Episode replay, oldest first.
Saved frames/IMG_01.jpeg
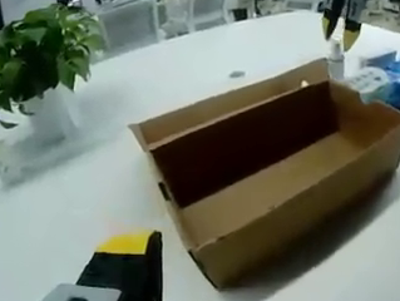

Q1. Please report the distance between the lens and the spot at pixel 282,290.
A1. roughly 9in

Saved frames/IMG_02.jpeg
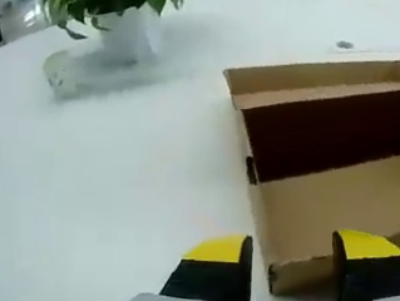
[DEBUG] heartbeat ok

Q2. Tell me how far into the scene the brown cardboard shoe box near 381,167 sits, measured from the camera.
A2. roughly 10in

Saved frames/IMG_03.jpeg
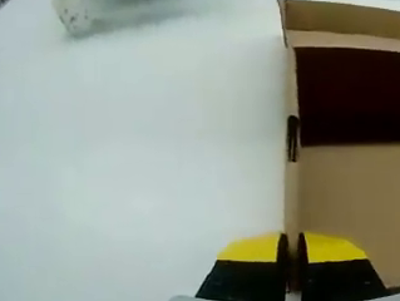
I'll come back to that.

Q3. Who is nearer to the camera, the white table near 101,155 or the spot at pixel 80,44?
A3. the white table near 101,155

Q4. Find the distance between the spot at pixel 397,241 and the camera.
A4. roughly 6in

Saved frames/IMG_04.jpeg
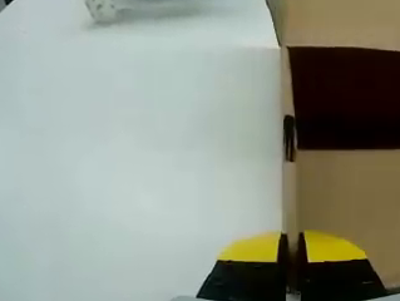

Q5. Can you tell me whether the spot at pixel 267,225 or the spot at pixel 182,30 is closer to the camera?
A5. the spot at pixel 267,225

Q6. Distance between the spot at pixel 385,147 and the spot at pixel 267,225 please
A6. roughly 5in

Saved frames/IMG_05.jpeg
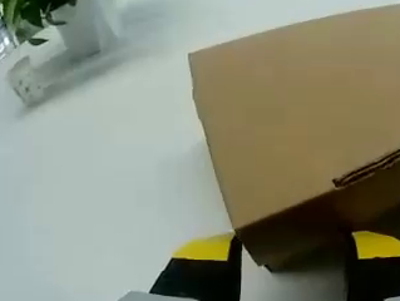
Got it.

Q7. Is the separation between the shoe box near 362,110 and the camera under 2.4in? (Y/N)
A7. N

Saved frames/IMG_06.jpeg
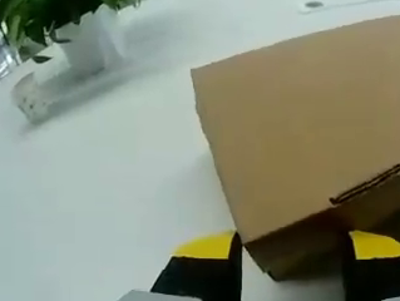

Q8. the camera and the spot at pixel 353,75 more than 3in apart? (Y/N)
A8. Y

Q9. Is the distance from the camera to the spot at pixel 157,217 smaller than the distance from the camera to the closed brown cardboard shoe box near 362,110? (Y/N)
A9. N

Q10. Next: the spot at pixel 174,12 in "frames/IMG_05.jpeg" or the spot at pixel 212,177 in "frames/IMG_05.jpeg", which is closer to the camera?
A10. the spot at pixel 212,177 in "frames/IMG_05.jpeg"

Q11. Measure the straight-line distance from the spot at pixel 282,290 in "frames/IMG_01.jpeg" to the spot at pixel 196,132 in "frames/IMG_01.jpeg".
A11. roughly 8in

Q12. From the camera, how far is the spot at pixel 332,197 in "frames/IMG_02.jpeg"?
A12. roughly 10in

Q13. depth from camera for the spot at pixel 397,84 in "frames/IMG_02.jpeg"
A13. roughly 13in

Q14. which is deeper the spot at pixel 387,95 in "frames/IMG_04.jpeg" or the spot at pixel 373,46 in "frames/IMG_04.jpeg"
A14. the spot at pixel 387,95 in "frames/IMG_04.jpeg"

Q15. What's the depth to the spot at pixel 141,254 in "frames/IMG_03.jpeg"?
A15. roughly 8in

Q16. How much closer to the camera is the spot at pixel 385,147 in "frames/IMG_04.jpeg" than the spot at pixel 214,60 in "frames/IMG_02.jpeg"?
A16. 13in

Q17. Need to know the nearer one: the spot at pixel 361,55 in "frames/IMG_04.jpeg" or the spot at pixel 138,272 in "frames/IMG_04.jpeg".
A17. the spot at pixel 361,55 in "frames/IMG_04.jpeg"

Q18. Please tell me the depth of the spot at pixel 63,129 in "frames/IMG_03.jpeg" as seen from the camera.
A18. roughly 12in

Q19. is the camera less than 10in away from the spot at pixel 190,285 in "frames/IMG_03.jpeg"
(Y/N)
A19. Y

